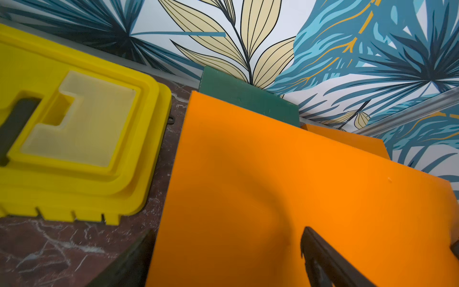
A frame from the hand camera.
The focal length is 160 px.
1. How far is the green shoebox from the end effector fingertips? A rough figure will do.
12 in
